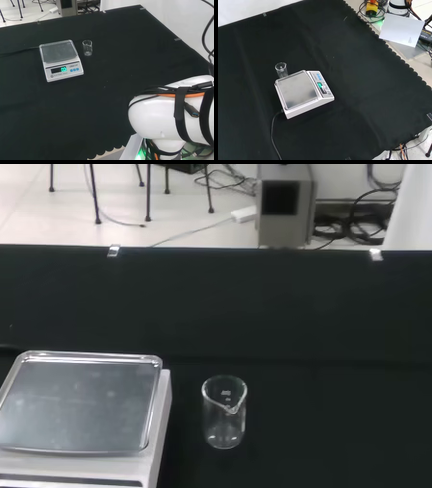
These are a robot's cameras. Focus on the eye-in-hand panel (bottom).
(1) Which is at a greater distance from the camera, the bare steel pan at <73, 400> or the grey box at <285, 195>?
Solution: the grey box
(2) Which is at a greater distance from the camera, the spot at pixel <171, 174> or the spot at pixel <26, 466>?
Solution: the spot at pixel <171, 174>
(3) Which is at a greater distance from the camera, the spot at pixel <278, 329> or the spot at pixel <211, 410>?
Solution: the spot at pixel <278, 329>
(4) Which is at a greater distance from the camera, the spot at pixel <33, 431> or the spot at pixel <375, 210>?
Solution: the spot at pixel <375, 210>
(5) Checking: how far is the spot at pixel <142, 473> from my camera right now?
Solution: 61.7 centimetres
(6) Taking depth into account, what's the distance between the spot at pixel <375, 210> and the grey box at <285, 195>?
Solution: 64.4 centimetres
